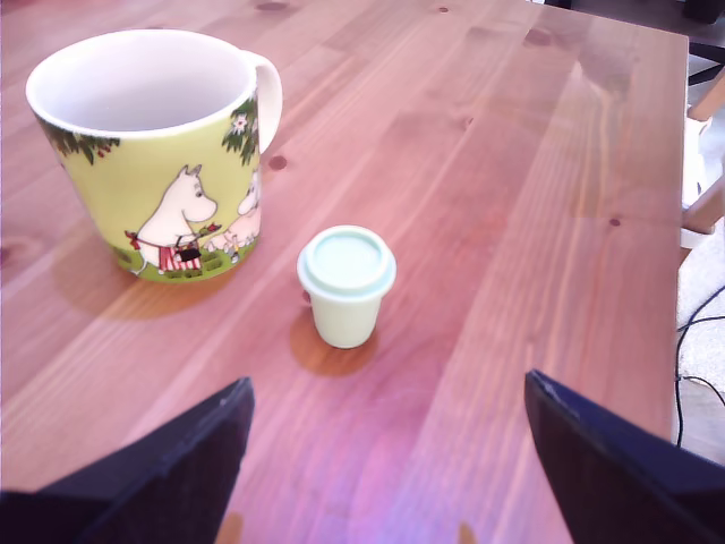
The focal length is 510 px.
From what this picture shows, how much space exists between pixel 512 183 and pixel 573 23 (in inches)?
10.48

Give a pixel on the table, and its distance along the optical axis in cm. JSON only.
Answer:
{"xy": [510, 226], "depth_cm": 26.9}

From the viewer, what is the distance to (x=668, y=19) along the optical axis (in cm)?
239.2

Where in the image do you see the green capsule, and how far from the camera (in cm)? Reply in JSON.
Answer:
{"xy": [347, 285], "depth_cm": 17.9}

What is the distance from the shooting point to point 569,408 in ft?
0.34

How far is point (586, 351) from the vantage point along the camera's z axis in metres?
0.22

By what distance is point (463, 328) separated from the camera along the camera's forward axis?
0.728ft

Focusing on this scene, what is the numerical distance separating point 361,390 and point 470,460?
47mm

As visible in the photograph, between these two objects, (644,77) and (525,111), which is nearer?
(525,111)

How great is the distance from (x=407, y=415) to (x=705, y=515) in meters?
0.13

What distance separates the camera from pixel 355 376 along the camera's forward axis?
0.20m

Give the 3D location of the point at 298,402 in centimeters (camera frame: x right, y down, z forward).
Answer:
(-2.5, 4.8, 19.3)

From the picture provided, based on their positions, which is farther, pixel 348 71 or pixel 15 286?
pixel 348 71

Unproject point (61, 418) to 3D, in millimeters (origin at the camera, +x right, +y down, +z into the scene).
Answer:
(-108, 51, 183)

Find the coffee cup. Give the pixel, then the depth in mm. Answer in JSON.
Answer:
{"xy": [154, 147], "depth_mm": 171}

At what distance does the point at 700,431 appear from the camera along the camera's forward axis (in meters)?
1.02

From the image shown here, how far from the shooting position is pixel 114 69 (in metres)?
0.22

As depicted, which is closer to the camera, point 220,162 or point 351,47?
point 220,162

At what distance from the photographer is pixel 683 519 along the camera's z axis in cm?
7.0

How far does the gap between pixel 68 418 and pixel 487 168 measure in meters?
0.24
